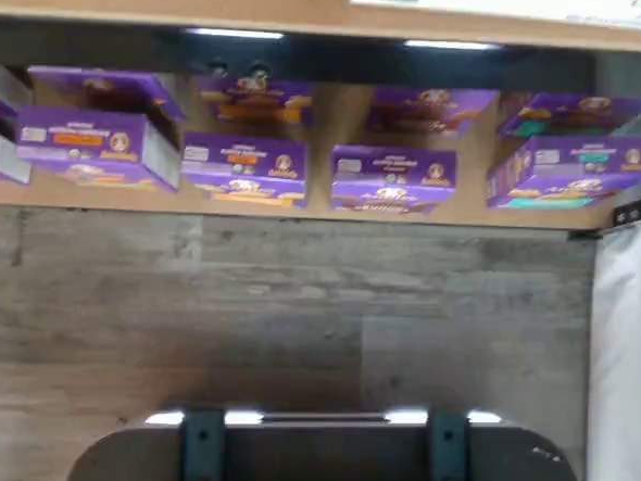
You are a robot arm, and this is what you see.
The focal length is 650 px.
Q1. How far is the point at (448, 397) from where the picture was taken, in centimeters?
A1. 98.3 centimeters.

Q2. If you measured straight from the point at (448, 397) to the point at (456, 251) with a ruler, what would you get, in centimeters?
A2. 22.3 centimeters.

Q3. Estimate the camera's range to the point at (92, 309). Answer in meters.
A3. 0.992 meters.

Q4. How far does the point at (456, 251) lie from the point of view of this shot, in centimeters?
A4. 100.4 centimeters.

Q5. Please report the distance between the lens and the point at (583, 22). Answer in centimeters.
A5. 27.6 centimeters.

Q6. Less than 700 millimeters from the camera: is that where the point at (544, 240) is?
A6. No.

